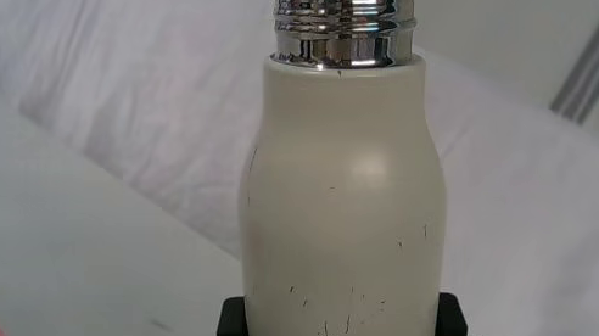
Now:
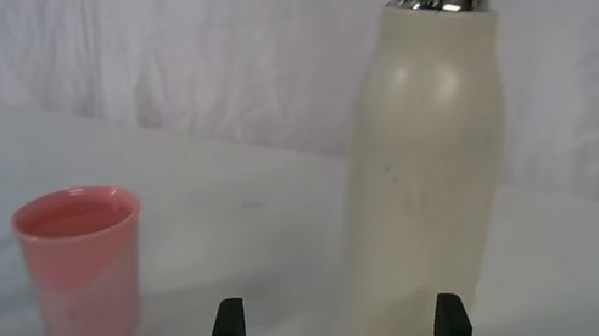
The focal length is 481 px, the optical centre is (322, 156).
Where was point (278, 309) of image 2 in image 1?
out of view
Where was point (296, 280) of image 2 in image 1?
out of view
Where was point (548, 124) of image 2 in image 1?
[496, 332]
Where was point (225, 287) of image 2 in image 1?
out of view
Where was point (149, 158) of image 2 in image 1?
[75, 204]
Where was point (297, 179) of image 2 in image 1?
[224, 296]
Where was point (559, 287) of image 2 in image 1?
out of view
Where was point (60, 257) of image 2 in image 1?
out of view
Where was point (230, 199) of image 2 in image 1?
[141, 302]
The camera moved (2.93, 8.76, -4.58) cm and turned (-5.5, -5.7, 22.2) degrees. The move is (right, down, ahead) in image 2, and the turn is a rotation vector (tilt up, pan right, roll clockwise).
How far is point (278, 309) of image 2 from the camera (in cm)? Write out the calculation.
In image 1: out of view, so can't triangulate
Depth by eye: about 33.0 cm
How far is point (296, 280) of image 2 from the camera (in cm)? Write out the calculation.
In image 1: out of view, so can't triangulate
Depth by eye: about 36.3 cm
